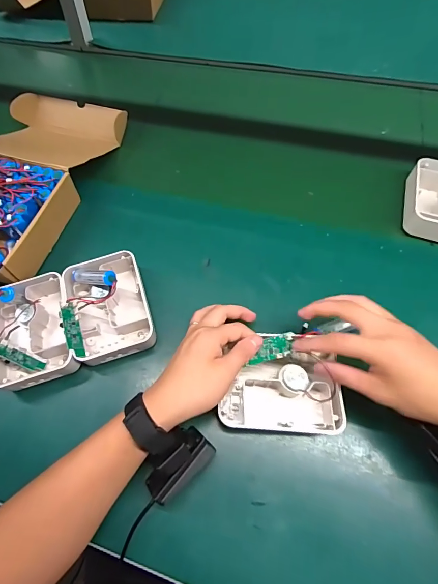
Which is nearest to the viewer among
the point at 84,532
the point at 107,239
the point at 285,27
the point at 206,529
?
the point at 84,532

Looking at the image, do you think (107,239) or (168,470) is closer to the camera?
(168,470)

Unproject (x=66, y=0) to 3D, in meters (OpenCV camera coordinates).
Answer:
(-0.329, -0.635, 0.640)

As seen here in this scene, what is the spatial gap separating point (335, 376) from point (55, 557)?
0.992 ft

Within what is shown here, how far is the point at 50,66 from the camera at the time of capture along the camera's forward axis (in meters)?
0.888

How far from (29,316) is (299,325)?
34.2 centimetres

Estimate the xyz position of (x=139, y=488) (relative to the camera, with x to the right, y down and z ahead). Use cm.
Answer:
(-8.2, 19.0, 36.2)

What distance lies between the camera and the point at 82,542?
0.343 meters

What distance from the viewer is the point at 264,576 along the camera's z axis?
0.366 metres

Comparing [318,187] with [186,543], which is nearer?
[186,543]

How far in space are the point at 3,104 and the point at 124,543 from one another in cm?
67.3

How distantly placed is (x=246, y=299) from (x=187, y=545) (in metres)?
0.270

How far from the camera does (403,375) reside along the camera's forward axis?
0.329 metres

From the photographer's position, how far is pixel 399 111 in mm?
690

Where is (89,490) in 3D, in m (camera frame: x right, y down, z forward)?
(-0.120, 0.177, 0.329)

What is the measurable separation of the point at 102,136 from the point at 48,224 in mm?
225

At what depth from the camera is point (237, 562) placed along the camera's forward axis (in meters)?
0.369

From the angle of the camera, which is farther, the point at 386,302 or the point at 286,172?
the point at 286,172

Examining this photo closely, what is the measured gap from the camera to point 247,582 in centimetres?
36.4

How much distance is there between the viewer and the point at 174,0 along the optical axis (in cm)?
81.3

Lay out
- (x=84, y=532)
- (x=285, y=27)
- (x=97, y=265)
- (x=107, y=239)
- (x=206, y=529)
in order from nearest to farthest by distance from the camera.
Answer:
(x=84, y=532)
(x=206, y=529)
(x=97, y=265)
(x=107, y=239)
(x=285, y=27)

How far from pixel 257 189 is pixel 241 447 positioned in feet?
1.377

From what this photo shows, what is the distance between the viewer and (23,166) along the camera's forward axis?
0.465 meters
